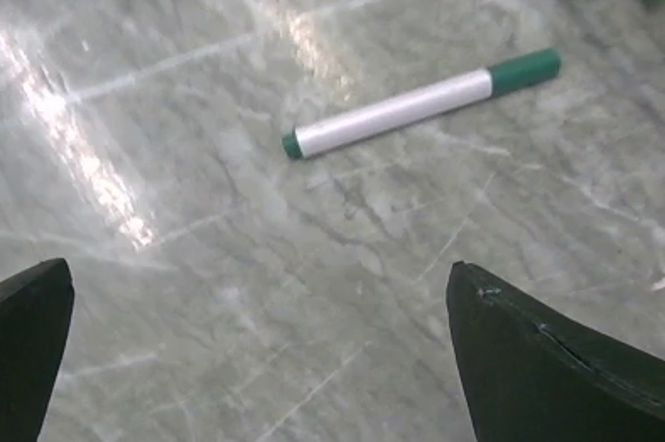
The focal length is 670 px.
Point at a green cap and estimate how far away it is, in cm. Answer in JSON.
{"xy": [515, 73], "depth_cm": 28.4}
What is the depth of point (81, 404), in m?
0.303
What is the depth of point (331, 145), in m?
0.293
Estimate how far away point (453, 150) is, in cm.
29.1
